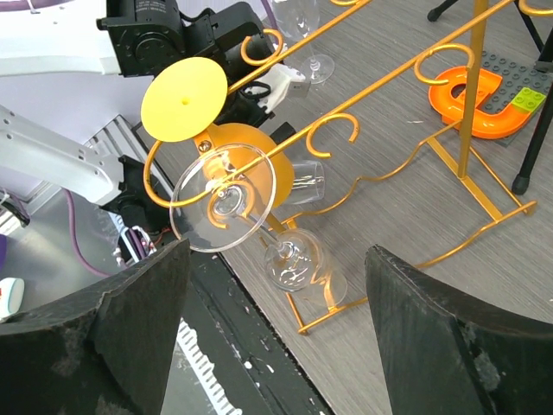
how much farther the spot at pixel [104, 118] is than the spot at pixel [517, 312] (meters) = 0.388
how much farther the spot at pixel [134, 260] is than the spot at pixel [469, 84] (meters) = 0.331
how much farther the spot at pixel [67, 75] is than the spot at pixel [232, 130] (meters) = 0.405
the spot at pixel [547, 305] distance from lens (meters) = 0.437
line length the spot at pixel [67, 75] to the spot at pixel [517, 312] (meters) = 0.844
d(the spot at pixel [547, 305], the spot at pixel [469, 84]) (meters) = 0.289
